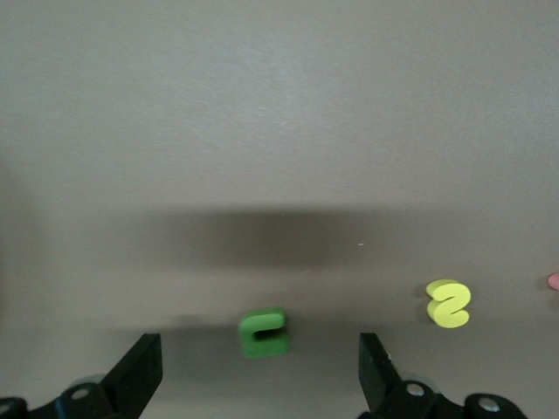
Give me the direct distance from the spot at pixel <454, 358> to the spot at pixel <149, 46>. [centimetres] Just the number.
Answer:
22.6
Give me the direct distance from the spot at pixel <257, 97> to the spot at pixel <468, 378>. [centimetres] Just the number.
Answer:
19.0
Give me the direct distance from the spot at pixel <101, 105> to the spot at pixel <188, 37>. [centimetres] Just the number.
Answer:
5.3
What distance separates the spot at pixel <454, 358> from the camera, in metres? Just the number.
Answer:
0.186
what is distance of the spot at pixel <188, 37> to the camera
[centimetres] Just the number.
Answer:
15.9
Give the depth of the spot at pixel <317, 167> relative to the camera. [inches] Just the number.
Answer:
6.7
